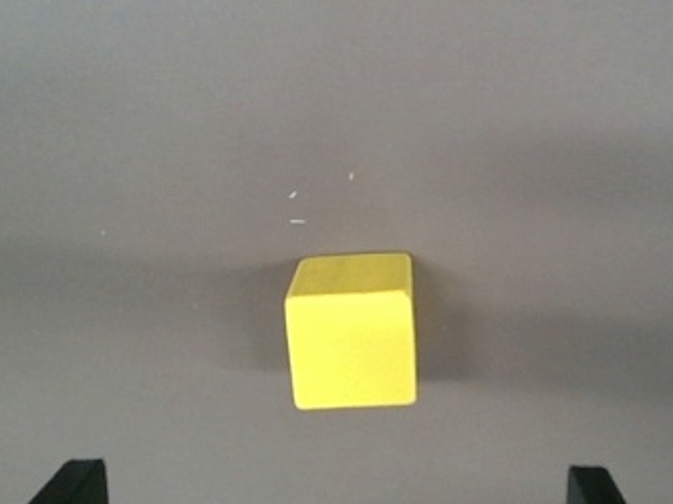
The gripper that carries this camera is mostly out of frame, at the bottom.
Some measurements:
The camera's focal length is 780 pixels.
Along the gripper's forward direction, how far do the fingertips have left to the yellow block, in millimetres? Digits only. 142
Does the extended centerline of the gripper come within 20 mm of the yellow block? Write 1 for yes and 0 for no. 1
